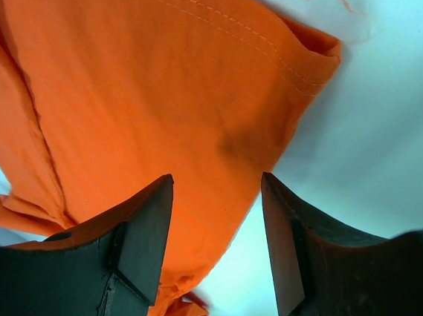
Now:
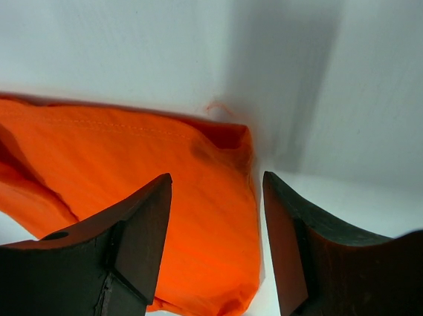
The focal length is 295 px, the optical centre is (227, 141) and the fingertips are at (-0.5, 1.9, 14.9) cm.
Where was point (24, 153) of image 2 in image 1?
[3, 0]
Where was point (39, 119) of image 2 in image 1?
out of view
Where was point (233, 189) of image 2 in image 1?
[269, 125]
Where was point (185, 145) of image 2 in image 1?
[242, 43]
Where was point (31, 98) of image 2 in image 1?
out of view
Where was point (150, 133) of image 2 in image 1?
[203, 13]
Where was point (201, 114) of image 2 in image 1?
[293, 2]
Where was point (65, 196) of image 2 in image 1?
[35, 82]
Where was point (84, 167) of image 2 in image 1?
[81, 43]
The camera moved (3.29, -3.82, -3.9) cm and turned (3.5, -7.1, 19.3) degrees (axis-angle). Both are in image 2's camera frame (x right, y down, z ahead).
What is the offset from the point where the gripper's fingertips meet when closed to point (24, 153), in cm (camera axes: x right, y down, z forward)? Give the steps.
In image 1: (3, 0)
Lens distortion: small
With the camera's turn undone = (3, 0) rotated by (-3.5, 7.1, -19.3) degrees = (32, 99)
Disparity in y = 99 − 153 = -54 px
Pixels from centre = 99 − 141 = -42 px
Depth = (focal length × move down − pixels from centre × move ahead) ÷ disparity = (295 × (-3.82) − (-42) × (-3.9)) ÷ (-54) = (-1126.9 − 163.8) ÷ (-54) = -1290.7 ÷ (-54) = 23.9 cm
Right of the camera ≈ -16.7 cm
Down from the camera ≈ 1.0 cm
From the fingertips = (right, down, depth) − fingertips = (-16.7, 1.0, 23.9) − (-0.5, 1.9, 14.9) = (-16.2, -0.9, 9.0) cm
Between the fingers? no
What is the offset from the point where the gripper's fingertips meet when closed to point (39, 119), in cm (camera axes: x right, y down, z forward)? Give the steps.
In image 1: out of view, so can't triangulate
Depth ≈ 18.5 cm
Right of the camera = (x − centre x) × depth ÷ focal length = (39 − 227) × 18.5 ÷ 295 = -11.8 cm
Down from the camera = (y − centre y) × depth ÷ focal length = (119 − 141) × 18.5 ÷ 295 = -1.4 cm
From the fingertips = (right, down, depth) − fingertips = (-11.8, -1.4, 18.5) − (-0.5, 1.9, 14.9) = (-11.3, -3.3, 3.6) cm
Between the fingers? no
